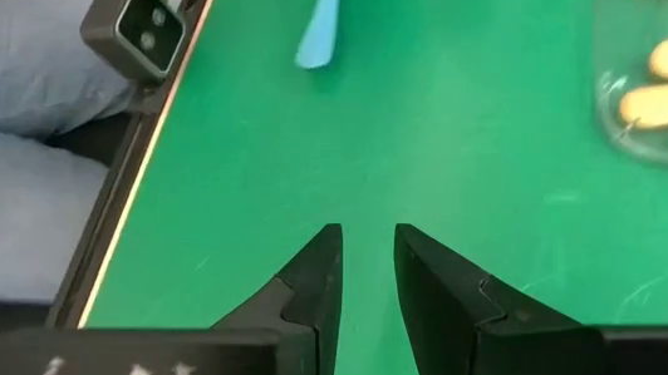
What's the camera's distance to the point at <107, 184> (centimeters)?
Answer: 24.1 cm
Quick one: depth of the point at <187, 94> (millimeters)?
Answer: 251 mm
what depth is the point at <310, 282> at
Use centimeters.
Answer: 7.3 cm
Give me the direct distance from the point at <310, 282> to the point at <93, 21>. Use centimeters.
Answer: 21.5 cm
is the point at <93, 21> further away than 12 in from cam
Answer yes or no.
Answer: no
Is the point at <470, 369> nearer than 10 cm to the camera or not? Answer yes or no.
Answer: yes
